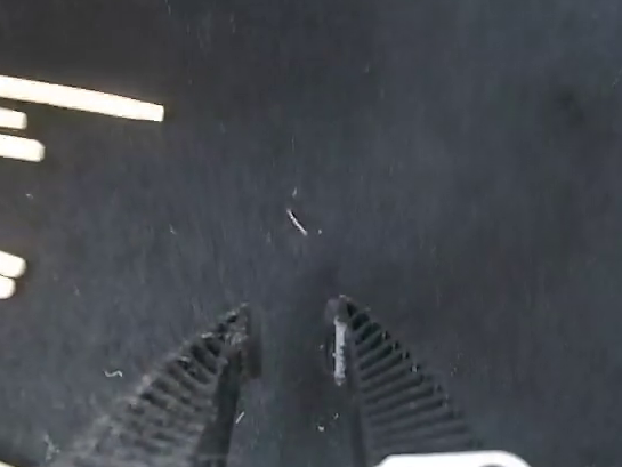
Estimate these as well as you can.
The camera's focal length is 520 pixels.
Query: What's the z-distance of the surface at (89, 256) from the camera (inches)? Digits only.
Result: 5.6
Query: How far into the scene is the surface at (576, 365), counting from the camera (inches)? Digits only.
Result: 6.1
Query: Camera distance of the surface at (263, 423) (inches)? Digits only.
Result: 5.7
